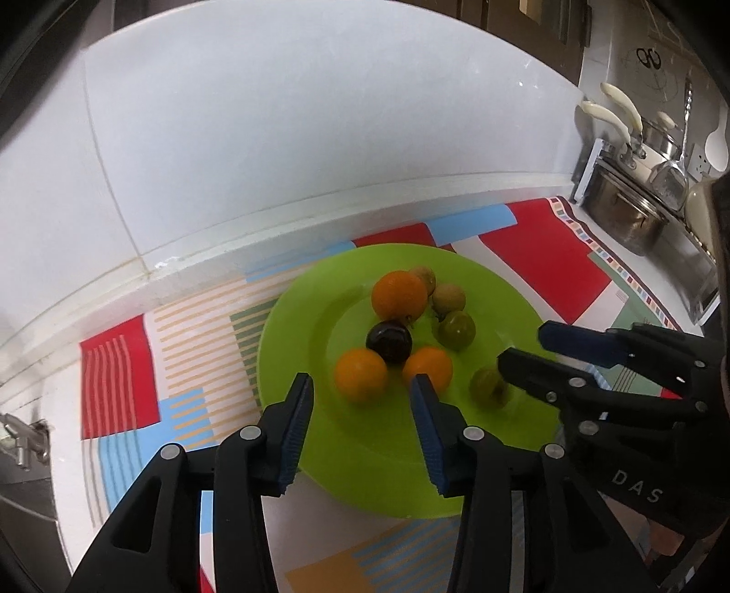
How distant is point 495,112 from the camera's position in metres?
0.243

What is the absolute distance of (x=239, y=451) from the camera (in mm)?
65

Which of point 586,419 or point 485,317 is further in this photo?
point 485,317

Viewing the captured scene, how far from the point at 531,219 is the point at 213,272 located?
1.356 ft

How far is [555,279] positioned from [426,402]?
275 mm

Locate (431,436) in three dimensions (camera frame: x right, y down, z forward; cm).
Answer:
(2.3, 4.2, 8.3)

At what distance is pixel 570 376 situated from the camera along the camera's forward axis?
0.093 meters

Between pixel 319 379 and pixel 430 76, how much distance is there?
27.5 cm

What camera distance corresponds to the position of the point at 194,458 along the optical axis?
6.4 cm

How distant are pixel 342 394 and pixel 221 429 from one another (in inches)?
3.41

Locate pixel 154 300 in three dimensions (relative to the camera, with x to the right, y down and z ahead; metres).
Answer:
(-0.181, -0.008, 0.196)

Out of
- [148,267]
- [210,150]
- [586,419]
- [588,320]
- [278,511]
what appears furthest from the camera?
[588,320]

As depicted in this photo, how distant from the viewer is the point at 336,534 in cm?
12.1

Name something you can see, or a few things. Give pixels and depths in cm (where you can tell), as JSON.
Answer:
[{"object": "colourful mat", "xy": [119, 374]}, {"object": "small green fruit", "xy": [487, 387], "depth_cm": 15.8}, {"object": "orange", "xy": [361, 374], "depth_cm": 15.7}, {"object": "lime green plate", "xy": [347, 461], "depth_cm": 13.9}, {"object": "dark plum", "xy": [389, 341], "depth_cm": 17.7}, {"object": "white tiled wall", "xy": [297, 137], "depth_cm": 18.5}]

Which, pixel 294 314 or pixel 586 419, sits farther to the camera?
pixel 294 314

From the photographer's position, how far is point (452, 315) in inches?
7.58

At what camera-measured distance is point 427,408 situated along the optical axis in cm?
9.4

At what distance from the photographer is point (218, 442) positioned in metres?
0.151
